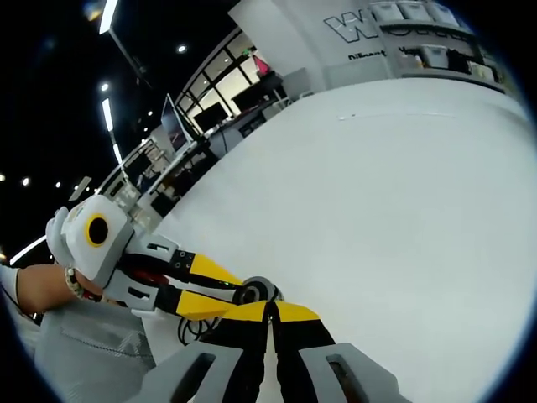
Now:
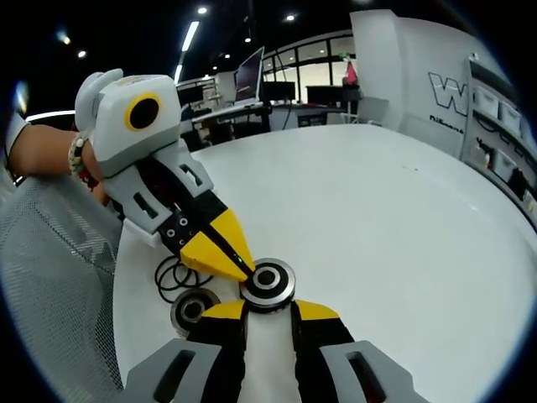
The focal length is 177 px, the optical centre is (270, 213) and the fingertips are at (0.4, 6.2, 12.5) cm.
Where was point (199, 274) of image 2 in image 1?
[207, 320]
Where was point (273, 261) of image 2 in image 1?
[252, 279]
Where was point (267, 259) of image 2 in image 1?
[246, 281]
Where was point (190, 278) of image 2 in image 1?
[203, 326]
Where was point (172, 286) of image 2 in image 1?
[193, 339]
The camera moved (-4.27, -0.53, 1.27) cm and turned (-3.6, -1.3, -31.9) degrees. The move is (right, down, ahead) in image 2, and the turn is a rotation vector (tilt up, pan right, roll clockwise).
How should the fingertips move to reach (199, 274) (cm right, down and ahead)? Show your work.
In image 1: (207, 320)
Lens distortion: too large to triangulate
Estimated depth: about 14.9 cm
Right of the camera: about -6.6 cm
Down from the camera: about 5.6 cm
From the fingertips = (right, down, depth) - fingertips = (-6.6, 5.6, 14.9) - (0.4, 6.2, 12.5) = (-7.0, -0.6, 2.4) cm
Between the fingers? no
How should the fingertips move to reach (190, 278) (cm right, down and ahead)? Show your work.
In image 1: (203, 326)
Lens distortion: too large to triangulate
Estimated depth: about 14.6 cm
Right of the camera: about -7.4 cm
Down from the camera: about 6.0 cm
From the fingertips = (right, down, depth) - fingertips = (-7.4, 6.0, 14.6) - (0.4, 6.2, 12.5) = (-7.8, -0.2, 2.1) cm
Between the fingers? no
